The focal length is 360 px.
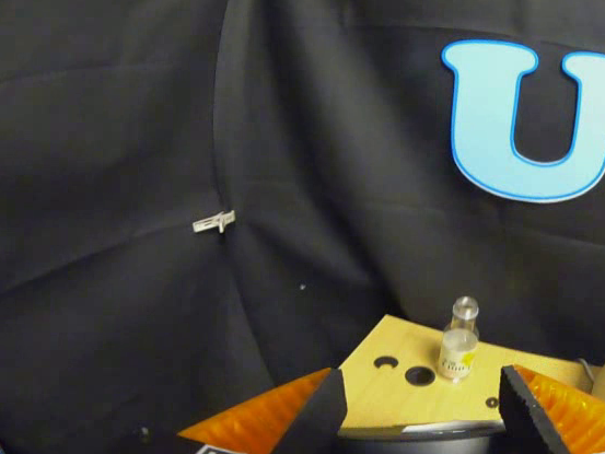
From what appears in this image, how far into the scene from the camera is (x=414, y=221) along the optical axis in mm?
612

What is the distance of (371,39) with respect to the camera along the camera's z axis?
0.558 metres

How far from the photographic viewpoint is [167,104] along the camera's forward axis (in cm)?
64.4

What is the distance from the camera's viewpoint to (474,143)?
1.685 ft

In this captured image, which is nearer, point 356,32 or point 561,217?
point 561,217

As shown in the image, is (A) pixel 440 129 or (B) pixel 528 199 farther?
(A) pixel 440 129

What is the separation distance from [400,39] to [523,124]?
0.915 ft

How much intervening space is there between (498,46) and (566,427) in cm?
58.8

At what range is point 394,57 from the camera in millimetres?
547

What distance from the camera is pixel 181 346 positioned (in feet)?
2.524

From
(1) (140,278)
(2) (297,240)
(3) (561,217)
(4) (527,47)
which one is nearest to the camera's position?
(4) (527,47)

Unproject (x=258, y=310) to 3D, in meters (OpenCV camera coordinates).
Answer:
(-0.122, 0.236, 0.878)

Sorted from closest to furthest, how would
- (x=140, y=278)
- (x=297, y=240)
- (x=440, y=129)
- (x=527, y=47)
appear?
(x=527, y=47), (x=440, y=129), (x=140, y=278), (x=297, y=240)

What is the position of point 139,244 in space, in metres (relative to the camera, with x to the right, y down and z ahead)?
(-0.345, 0.039, 0.671)

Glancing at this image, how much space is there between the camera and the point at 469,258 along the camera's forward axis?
0.576m

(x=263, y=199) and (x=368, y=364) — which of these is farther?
(x=263, y=199)

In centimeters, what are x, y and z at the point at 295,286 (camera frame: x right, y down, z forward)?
(-2.1, 16.2, 85.4)

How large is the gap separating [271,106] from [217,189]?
24.0cm

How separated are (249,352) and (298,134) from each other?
657mm

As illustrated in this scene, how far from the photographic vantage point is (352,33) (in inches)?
22.48

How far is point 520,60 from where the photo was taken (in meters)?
0.416

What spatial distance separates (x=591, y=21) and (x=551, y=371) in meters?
0.709

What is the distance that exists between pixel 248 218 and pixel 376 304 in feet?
1.199
